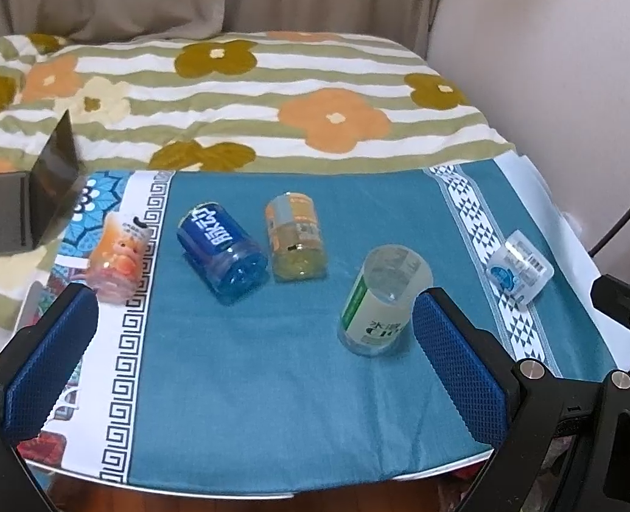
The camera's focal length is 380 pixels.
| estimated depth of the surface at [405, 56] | 48.3 inches |
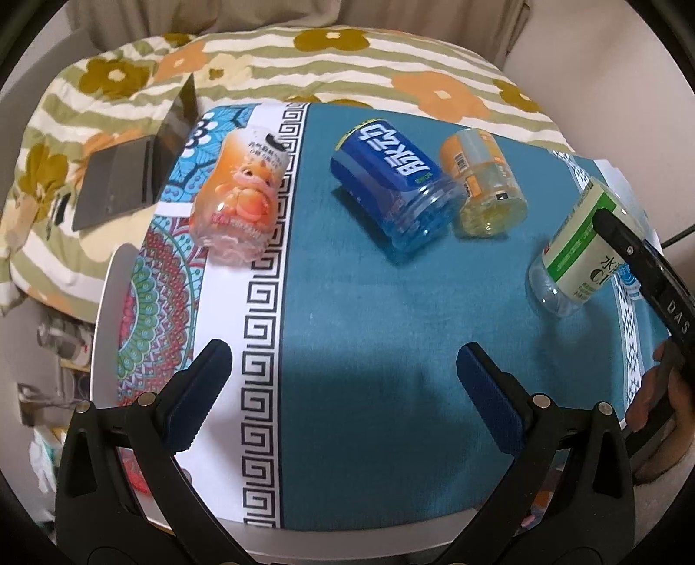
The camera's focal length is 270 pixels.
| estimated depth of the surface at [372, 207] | 7.0 inches |
